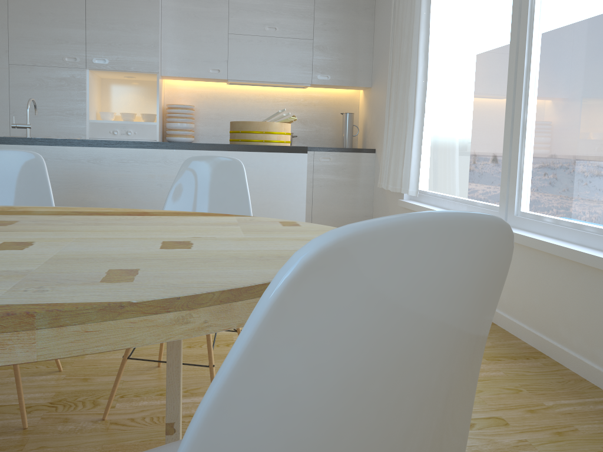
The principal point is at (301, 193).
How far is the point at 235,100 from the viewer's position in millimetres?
5260

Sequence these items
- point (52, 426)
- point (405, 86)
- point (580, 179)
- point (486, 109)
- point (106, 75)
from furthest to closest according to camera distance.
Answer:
point (106, 75)
point (405, 86)
point (486, 109)
point (580, 179)
point (52, 426)

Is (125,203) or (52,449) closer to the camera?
(52,449)

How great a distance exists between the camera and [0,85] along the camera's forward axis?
4308mm

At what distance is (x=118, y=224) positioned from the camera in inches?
54.5

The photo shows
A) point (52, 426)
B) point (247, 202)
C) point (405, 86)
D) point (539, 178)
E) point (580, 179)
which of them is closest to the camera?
point (52, 426)

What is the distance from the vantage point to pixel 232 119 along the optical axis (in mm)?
5269

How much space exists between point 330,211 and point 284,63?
4.80 ft

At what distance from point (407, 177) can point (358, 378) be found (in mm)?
3644

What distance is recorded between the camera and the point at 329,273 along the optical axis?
13.9 inches

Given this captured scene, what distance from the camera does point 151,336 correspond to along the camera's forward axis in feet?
2.44

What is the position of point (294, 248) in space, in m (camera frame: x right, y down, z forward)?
(-0.01, 0.12, 1.14)

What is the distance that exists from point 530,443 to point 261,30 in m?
4.08

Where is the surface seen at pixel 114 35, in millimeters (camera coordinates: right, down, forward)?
(-1592, -1342, 4438)

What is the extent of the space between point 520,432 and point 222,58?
3954 mm

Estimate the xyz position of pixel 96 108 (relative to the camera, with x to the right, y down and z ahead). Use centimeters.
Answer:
(-188, -78, 478)

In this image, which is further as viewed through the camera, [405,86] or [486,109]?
[405,86]

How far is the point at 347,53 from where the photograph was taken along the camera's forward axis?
5.03m

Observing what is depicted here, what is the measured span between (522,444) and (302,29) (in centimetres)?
407

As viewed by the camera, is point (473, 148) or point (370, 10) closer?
point (473, 148)

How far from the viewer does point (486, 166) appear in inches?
126

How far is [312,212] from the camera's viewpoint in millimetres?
4910

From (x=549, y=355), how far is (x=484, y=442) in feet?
3.06
